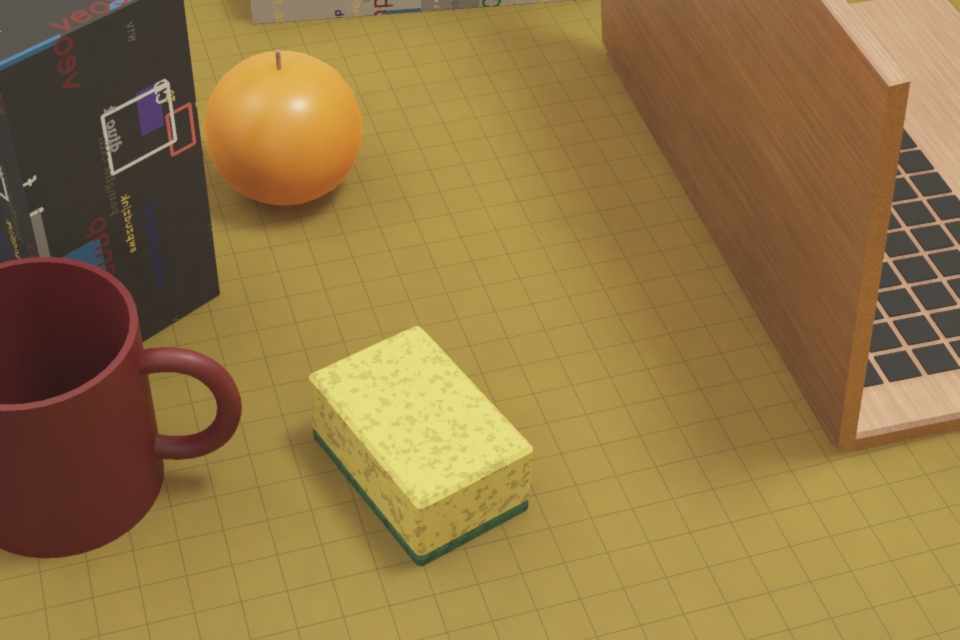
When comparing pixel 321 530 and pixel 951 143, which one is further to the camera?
pixel 951 143

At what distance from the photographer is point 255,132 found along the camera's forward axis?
726mm

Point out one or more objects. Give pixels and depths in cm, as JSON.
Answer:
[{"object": "sponge", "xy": [420, 444], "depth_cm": 61.2}]

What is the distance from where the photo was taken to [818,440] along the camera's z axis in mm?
673

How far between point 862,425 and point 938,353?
6.1cm

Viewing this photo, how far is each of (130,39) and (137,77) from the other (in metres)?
0.018

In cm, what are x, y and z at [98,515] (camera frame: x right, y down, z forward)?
(-15.1, 7.8, 60.8)

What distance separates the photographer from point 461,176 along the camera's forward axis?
79.7 centimetres

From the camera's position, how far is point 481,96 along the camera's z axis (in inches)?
33.36

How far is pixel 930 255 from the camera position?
0.743 meters

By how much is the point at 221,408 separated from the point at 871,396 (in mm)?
284

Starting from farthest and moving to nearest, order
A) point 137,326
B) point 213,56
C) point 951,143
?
point 213,56, point 951,143, point 137,326

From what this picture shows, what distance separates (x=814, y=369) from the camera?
26.19 inches

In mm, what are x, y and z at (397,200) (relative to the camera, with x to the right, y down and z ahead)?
(-42, -61, 782)

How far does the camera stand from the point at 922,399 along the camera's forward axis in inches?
26.61

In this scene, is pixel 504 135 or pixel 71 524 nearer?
pixel 71 524

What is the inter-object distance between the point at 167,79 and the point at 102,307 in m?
0.097

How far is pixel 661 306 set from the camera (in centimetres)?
73.1
